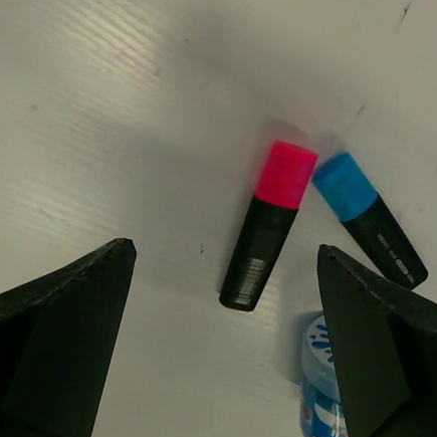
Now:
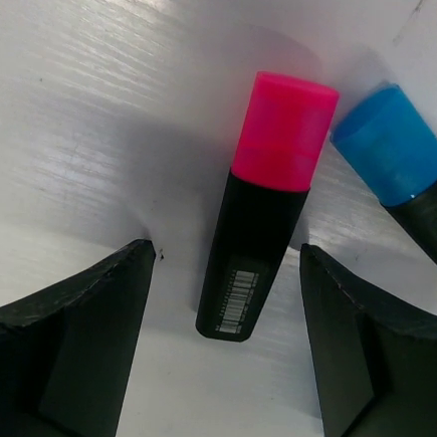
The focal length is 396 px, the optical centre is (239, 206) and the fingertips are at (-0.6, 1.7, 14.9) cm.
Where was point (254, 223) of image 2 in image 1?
[266, 227]
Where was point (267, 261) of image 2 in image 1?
[271, 253]
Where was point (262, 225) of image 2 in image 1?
[270, 228]
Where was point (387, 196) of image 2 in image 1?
[342, 215]
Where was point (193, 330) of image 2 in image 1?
[217, 301]
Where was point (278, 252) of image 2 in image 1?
[278, 247]
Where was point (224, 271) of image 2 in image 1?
[244, 258]
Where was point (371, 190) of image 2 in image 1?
[333, 211]
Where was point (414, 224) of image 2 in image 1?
[357, 233]
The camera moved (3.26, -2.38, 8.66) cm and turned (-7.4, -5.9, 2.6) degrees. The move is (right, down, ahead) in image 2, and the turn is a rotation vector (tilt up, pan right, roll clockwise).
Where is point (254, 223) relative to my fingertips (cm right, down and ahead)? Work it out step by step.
In image 1: (266, 227)
Lens distortion: small
Without the rotation = (266, 227) rotated by (7.4, 5.9, -2.6) degrees = (307, 173)
Shift in x = 307 - 254 = 53 px
Pixels from centre = 307 - 239 = 68 px
Depth = (focal length * move right - pixels from centre * move ahead) / shift = (396 * 3.26 - 68 * 8.66) / 53 = (1290.96 - 588.88) / 53 = 702.08 / 53 = 13.2 cm
Right of the camera = (x - centre x) * depth / focal length = (254 - 239) * 13.2 / 396 = 0.5 cm
Down from the camera = (y - centre y) * depth / focal length = (223 - 206) * 13.2 / 396 = 0.6 cm
From the fingertips = (right, down, depth) - fingertips = (0.5, 0.6, 13.2) - (-0.6, 1.7, 14.9) = (1.1, -1.1, -1.7) cm
Between the fingers? no
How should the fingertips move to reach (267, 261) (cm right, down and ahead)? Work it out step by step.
In image 1: (271, 253)
Lens distortion: small
Without the rotation = (271, 253) rotated by (7.4, 5.9, -2.6) degrees = (313, 199)
Shift in y = 199 - 261 = -62 px
Pixels from centre = 199 - 206 = -7 px
Depth = (focal length * move down - pixels from centre * move ahead) / shift = (396 * (-2.38) - (-7) * 8.66) / (-62) = (-942.48 - (-60.62)) / (-62) = -881.86 / (-62) = 14.2 cm
Right of the camera = (x - centre x) * depth / focal length = (267 - 239) * 14.2 / 396 = 1.0 cm
Down from the camera = (y - centre y) * depth / focal length = (261 - 206) * 14.2 / 396 = 2.0 cm
From the fingertips = (right, down, depth) - fingertips = (1.0, 2.0, 14.2) - (-0.6, 1.7, 14.9) = (1.6, 0.3, -0.7) cm
Between the fingers? yes
